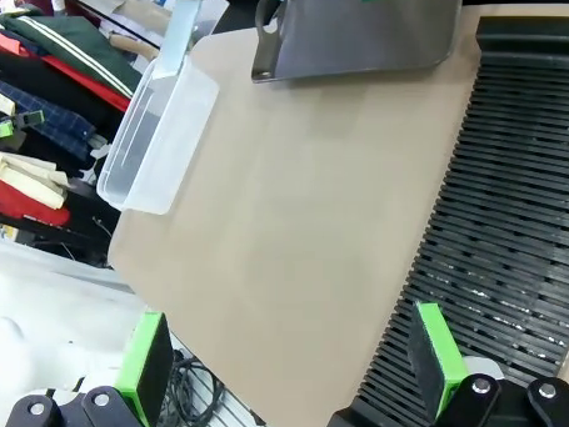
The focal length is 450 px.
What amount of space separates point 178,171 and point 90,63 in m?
1.151

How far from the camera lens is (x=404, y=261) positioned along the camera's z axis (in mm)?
482

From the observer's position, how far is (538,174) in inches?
14.95

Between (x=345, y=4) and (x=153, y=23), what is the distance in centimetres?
293.5

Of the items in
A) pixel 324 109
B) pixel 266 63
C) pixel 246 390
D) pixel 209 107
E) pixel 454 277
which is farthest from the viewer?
pixel 209 107

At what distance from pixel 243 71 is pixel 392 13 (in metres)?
0.374

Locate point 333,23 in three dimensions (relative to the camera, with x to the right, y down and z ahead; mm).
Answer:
(75, -291, 649)

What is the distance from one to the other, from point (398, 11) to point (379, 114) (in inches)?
5.68

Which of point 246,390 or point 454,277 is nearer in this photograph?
point 454,277

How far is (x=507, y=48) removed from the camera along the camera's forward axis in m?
0.426

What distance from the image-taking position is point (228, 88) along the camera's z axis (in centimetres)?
87.7

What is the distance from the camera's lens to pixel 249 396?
23.05 inches

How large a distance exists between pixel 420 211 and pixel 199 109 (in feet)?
1.751

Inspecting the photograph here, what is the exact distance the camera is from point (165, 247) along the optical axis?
33.77 inches

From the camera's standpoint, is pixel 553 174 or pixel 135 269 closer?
pixel 553 174

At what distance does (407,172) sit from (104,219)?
2.045 metres

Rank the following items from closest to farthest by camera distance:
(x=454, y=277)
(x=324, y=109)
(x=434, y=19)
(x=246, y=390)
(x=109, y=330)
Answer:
(x=454, y=277) < (x=434, y=19) < (x=246, y=390) < (x=324, y=109) < (x=109, y=330)

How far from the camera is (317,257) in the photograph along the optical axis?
575 millimetres

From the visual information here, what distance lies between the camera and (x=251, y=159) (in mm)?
742

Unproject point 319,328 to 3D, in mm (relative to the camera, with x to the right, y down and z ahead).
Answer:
(42, 140, 536)

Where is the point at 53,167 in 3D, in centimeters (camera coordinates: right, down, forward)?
(-105.5, -19.8, 187.4)

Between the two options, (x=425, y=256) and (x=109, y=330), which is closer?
(x=425, y=256)

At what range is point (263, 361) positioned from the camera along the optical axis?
587mm
